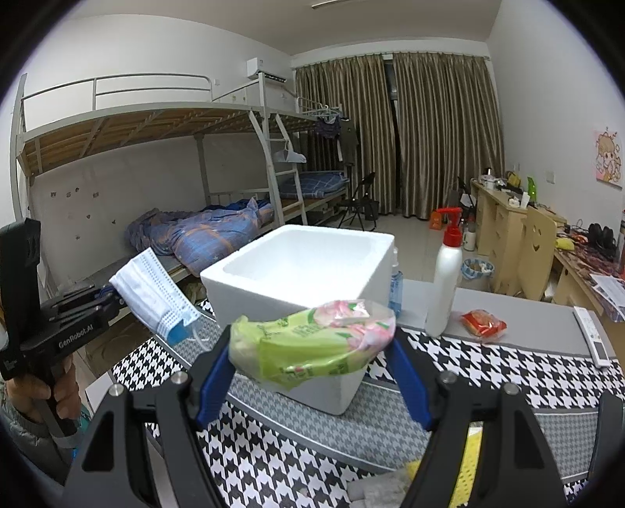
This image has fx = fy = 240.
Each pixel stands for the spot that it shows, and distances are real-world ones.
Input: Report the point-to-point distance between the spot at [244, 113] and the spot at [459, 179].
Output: 254 centimeters
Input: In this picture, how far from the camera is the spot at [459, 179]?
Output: 244 centimeters
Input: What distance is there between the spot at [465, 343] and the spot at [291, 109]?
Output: 429 centimeters
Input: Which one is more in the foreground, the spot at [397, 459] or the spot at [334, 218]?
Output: the spot at [397, 459]
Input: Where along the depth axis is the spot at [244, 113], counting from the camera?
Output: 167 centimeters
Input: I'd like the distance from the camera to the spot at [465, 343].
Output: 31 centimeters
